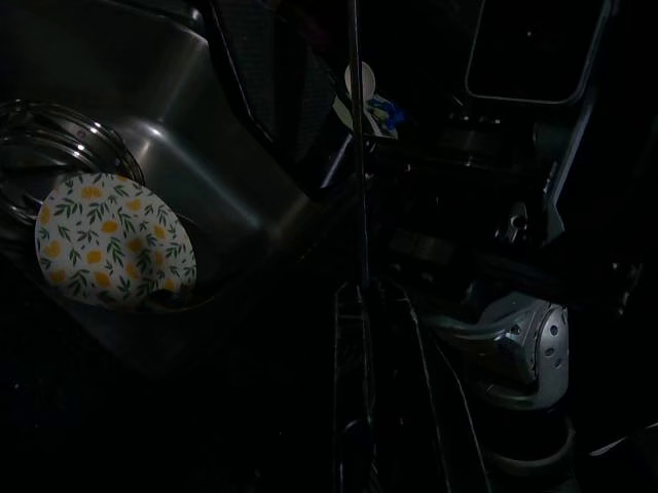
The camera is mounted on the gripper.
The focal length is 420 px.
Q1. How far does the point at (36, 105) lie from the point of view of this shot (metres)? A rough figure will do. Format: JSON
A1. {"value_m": 0.46}

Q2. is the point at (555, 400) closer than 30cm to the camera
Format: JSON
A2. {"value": true}

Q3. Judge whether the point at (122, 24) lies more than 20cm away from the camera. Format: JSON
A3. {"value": true}

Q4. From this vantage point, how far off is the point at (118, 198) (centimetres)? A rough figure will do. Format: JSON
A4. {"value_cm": 47}

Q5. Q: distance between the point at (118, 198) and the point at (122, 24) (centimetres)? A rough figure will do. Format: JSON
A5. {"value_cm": 22}

